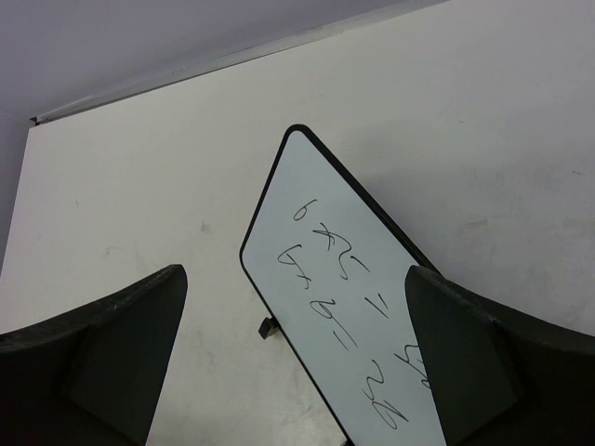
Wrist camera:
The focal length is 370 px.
<question>In this picture, how far from the camera is the spot at <567, 39>?</question>
<answer>38.1 centimetres</answer>
<question>How much extra distance from the camera does the spot at <205, 130> have compared with the spot at <148, 364>?</question>
<answer>45.0 centimetres</answer>
<question>As seen in the photo, which lies farther from the camera: the spot at <66, 143> or the spot at <221, 228>?</question>
<answer>the spot at <66, 143></answer>
<question>Which is farther out, the spot at <581, 163> or the spot at <54, 414>?</question>
<answer>the spot at <581, 163></answer>
